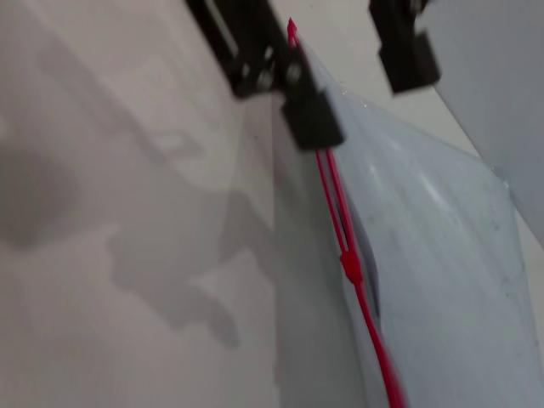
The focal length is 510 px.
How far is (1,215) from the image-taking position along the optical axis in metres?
0.222

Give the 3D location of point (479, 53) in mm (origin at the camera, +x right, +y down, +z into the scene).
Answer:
(163, -123, 420)

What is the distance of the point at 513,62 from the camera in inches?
15.68

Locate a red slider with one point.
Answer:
(350,268)

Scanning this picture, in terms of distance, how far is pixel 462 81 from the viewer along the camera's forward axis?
439 millimetres

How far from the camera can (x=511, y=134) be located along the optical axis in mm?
415

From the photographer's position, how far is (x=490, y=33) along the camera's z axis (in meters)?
0.408

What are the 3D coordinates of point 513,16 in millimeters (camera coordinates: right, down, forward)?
(177, -141, 389)

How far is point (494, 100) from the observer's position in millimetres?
420

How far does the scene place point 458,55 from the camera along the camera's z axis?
17.20 inches

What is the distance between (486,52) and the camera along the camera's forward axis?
415 millimetres
